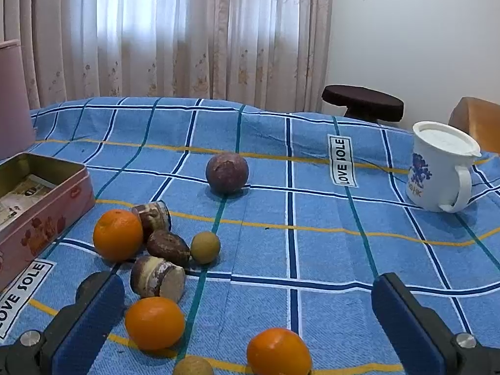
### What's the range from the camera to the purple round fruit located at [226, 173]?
33.8 centimetres

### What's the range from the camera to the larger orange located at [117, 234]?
23.4 centimetres

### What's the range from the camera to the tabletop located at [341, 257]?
26.1 centimetres

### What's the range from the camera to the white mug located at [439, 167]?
31.0 centimetres

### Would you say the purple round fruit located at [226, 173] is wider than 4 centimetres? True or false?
true

